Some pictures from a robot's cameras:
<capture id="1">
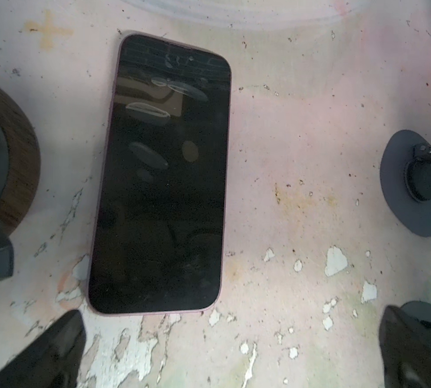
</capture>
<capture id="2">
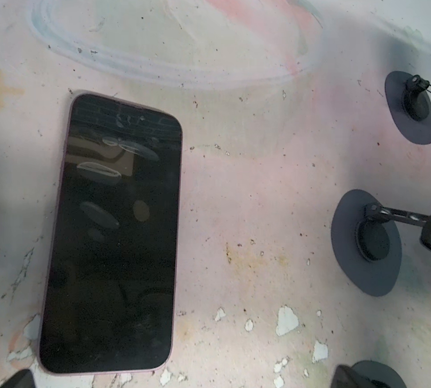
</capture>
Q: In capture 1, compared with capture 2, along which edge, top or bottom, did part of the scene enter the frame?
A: bottom
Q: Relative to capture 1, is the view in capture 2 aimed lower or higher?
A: higher
